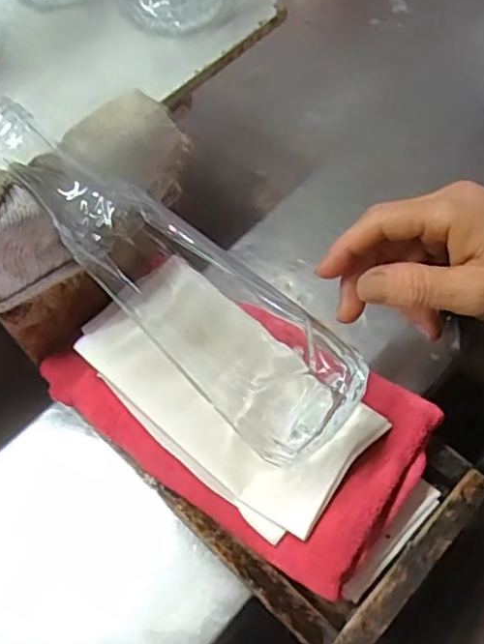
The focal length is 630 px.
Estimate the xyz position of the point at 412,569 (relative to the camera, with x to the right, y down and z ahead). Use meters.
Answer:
(0.080, 0.117, 0.299)

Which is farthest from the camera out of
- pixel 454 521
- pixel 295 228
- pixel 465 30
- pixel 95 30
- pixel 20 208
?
pixel 465 30

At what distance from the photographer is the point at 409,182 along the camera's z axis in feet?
1.64

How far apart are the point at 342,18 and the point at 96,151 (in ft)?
1.47

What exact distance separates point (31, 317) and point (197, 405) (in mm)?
101

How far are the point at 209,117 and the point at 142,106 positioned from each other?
18.9cm

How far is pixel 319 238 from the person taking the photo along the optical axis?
0.44 meters

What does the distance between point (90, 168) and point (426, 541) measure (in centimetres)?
24.0

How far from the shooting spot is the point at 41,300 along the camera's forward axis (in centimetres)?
33.0

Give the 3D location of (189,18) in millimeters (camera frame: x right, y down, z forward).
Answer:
(-31, -181, 371)

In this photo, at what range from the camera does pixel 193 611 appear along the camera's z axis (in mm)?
324

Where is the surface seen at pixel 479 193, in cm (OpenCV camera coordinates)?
(11.4, -6.2, 30.3)

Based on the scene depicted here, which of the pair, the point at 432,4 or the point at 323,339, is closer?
the point at 323,339

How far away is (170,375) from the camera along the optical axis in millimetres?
327

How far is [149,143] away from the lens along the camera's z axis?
1.008 ft

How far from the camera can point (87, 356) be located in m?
0.33

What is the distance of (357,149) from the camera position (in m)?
0.51

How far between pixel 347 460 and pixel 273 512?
1.73 inches

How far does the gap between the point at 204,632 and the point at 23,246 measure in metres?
0.21

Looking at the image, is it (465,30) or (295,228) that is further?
(465,30)

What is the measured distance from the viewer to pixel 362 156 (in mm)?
505

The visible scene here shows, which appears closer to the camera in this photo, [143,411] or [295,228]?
[143,411]

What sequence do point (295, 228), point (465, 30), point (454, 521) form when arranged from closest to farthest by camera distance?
point (454, 521), point (295, 228), point (465, 30)
